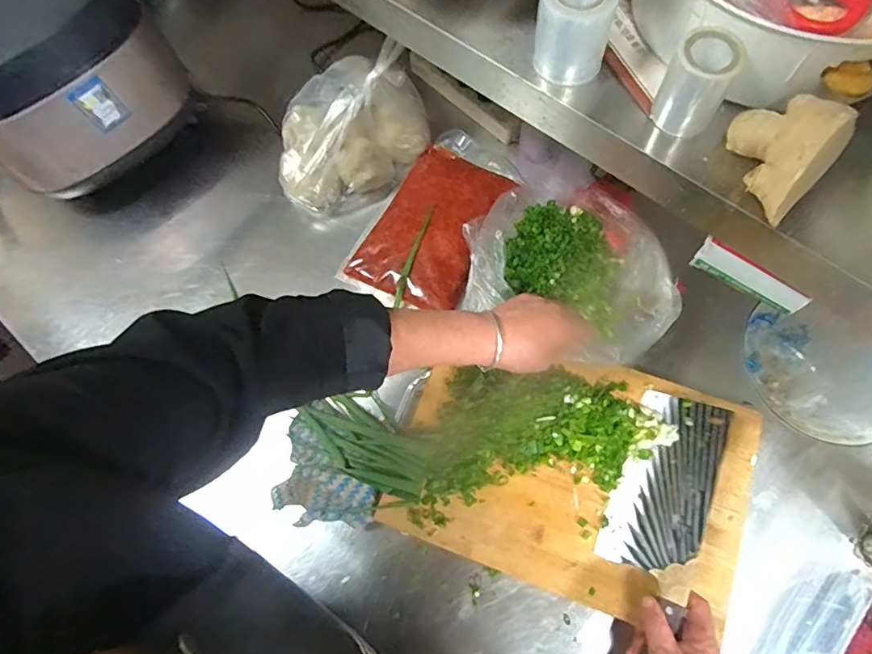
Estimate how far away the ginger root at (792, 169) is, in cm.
30.8
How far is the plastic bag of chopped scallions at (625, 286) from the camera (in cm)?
61.2
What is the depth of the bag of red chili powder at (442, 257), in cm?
71.6
